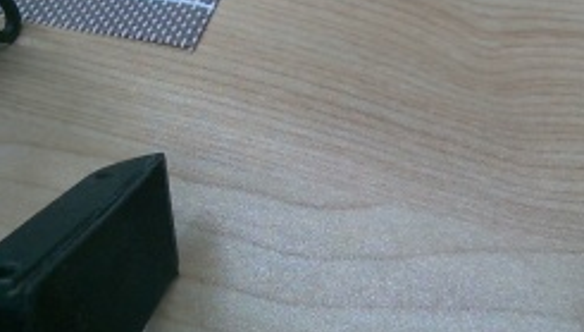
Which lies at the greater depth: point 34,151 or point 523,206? Point 34,151
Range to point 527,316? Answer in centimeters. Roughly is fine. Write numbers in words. Nine centimetres
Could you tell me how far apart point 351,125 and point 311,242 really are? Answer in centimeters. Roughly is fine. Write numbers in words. Three centimetres
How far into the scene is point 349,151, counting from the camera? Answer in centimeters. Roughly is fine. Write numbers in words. Eleven centimetres
